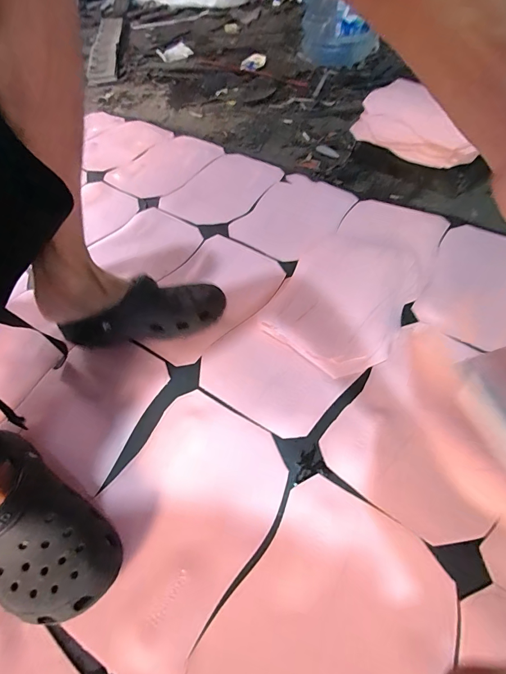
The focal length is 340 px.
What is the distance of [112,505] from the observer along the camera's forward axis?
1.310 ft

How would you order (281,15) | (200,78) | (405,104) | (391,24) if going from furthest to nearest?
(281,15) > (200,78) > (405,104) > (391,24)

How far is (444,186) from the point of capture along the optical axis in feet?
2.37

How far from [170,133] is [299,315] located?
2.453 ft

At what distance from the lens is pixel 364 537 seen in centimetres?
35.4

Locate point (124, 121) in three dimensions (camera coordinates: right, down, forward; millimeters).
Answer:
(-388, -651, 1022)

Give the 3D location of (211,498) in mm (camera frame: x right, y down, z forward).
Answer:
(-47, 186, 388)

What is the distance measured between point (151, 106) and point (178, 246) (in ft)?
2.54

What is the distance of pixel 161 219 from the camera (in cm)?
72.3

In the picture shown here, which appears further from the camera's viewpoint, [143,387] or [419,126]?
[419,126]

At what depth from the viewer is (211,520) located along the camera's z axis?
37.5cm

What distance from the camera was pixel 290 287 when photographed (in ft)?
1.87

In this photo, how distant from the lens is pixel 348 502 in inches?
14.87

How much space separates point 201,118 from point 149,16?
1.17 metres

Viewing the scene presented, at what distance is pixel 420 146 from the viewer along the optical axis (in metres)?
0.69

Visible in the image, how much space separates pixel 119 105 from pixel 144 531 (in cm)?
129.5

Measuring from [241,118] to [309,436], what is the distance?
3.328 ft

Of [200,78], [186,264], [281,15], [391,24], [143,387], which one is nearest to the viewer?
[391,24]

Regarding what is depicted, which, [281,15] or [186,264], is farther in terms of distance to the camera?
[281,15]

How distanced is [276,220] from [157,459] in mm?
592

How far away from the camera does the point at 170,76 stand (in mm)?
1259

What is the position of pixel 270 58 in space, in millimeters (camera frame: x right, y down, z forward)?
(64, -1043, 1264)

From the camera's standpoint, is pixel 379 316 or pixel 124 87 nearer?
pixel 379 316
